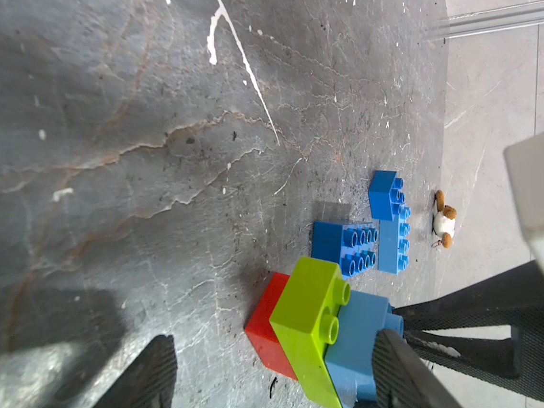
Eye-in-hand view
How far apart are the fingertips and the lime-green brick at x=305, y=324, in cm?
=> Approximately 3.1 centimeters
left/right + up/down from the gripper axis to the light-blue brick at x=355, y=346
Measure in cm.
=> 3.2 centimeters to the right / 2.7 centimeters down
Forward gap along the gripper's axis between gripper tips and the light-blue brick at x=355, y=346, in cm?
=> Approximately 2.2 centimeters
